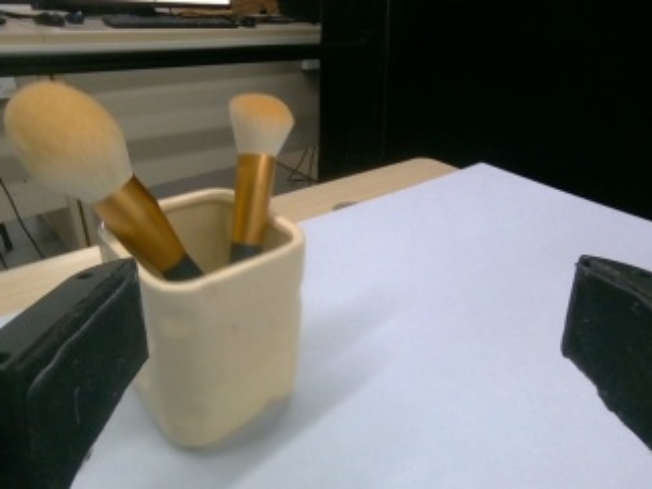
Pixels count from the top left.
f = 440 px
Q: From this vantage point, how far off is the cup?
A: 19 centimeters
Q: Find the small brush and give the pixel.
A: (259, 123)
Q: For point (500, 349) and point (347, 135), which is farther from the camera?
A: point (347, 135)
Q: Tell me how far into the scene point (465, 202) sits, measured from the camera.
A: 54 centimeters
